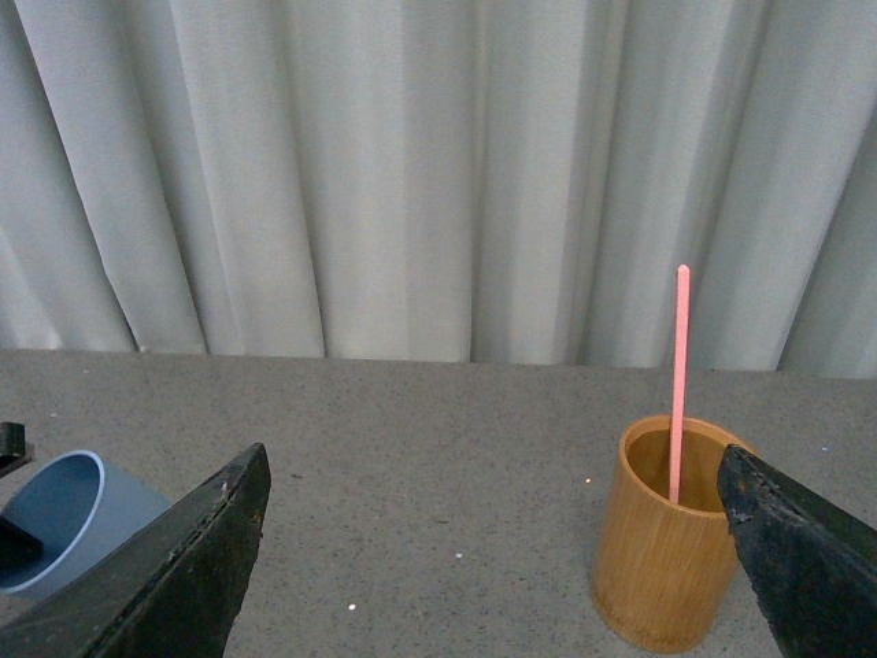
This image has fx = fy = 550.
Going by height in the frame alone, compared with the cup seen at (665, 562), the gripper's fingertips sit higher.
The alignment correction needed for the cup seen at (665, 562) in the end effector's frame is 4.7 in right and 7.6 in down.
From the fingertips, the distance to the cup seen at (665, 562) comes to 10.1 in.
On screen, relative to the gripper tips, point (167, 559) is lower.
